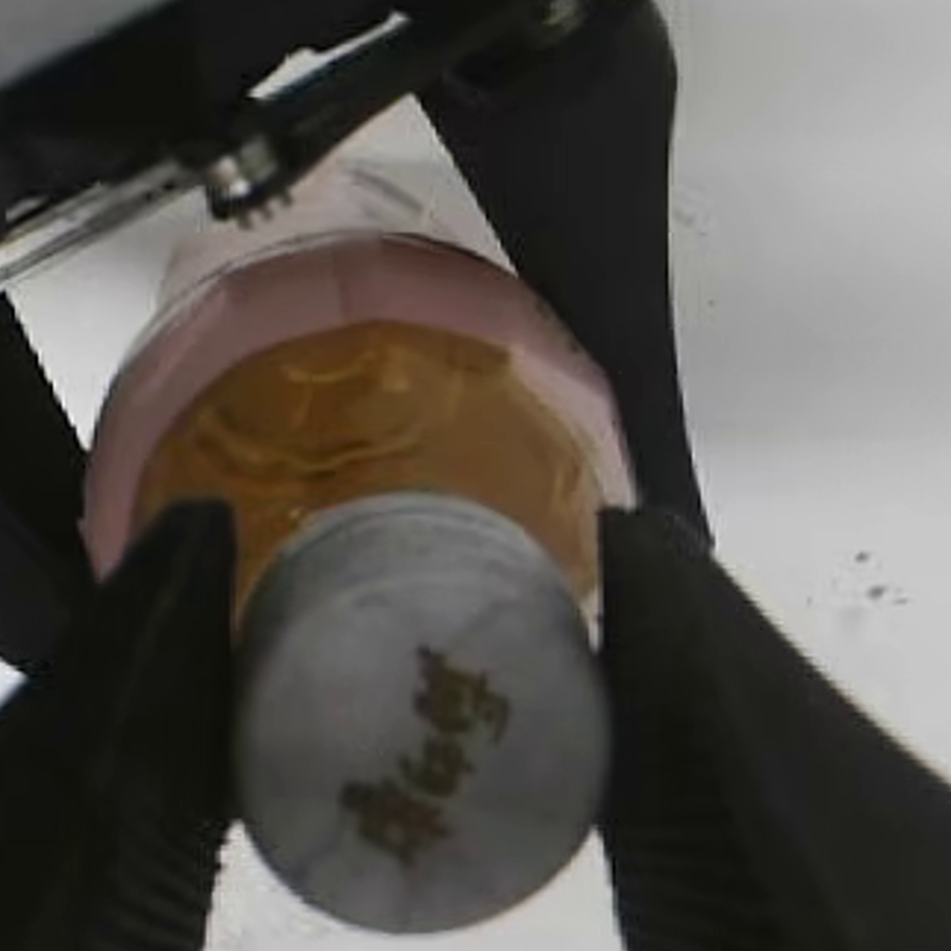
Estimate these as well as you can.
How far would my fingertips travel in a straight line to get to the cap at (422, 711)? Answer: Estimated at 17mm.
